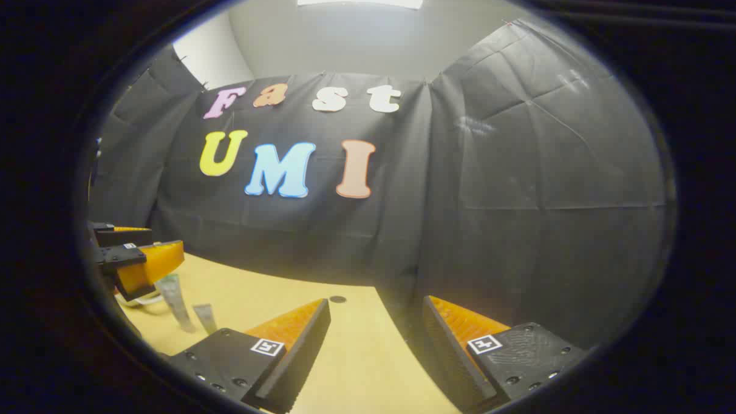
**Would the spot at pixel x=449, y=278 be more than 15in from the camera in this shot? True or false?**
True

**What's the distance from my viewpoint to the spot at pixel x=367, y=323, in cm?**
40.0cm

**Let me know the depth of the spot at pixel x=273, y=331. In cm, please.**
8.1cm

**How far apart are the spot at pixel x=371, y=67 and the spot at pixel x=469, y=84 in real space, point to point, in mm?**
810mm

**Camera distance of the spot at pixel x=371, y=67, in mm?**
1065mm

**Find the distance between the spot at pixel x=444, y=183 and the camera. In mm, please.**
750mm

